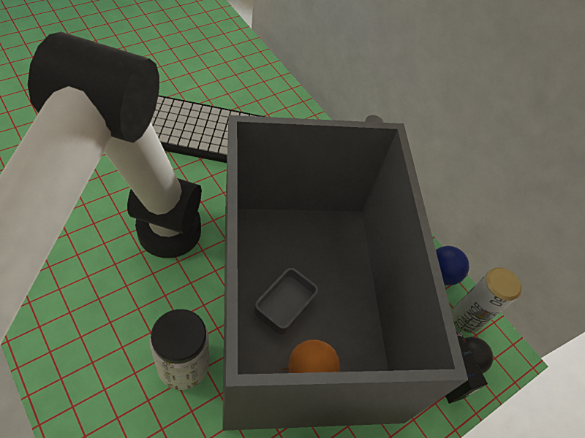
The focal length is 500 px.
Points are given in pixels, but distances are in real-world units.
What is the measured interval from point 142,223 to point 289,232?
24.5 centimetres

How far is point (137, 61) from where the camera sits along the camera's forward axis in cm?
44.0

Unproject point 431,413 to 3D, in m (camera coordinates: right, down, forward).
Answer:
(0.205, 0.286, 0.739)

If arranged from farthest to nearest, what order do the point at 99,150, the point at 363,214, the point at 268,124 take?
the point at 363,214 → the point at 268,124 → the point at 99,150

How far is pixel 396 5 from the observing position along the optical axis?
1.131 m

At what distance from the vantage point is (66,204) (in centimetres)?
41.7

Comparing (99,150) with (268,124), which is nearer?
(99,150)

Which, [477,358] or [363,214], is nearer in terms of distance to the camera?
[477,358]

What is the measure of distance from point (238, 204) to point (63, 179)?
47.8cm

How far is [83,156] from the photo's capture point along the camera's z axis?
0.426 meters

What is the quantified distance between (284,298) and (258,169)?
0.211m

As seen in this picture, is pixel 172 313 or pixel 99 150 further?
pixel 172 313

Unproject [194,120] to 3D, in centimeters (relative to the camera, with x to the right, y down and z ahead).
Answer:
(-18.9, -19.2, 97.5)

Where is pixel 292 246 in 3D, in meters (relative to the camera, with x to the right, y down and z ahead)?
(-0.001, 0.047, 0.863)

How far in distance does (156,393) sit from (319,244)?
352 mm

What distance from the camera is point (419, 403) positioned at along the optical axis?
0.625m

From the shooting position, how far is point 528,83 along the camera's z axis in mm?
934

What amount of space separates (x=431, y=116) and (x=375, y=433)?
2.448 ft

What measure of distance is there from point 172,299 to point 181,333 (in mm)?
166

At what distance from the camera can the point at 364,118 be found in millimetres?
1403

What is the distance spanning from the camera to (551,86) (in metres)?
0.898

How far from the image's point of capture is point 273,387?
0.521 metres

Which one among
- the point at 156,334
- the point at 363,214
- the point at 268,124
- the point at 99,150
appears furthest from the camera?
the point at 363,214
